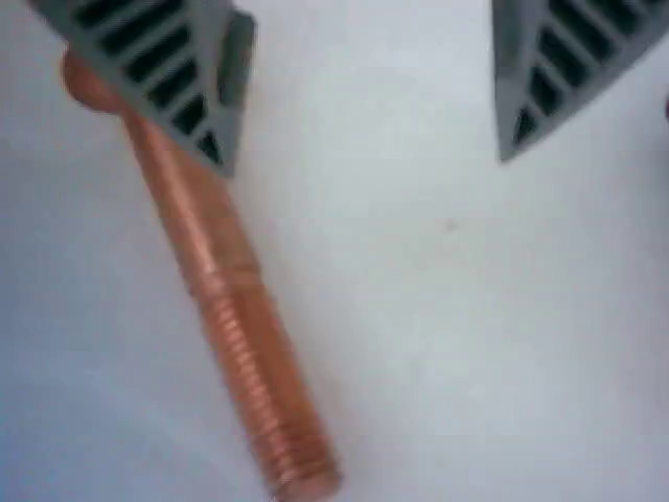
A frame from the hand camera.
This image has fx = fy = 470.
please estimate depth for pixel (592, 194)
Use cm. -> 14.0 centimetres
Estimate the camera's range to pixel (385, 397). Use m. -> 0.182 metres
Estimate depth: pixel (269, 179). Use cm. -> 13.7 centimetres
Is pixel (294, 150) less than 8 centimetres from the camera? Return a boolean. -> False
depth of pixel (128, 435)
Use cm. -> 19.4 centimetres
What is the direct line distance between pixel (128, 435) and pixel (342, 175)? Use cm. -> 14.1 centimetres
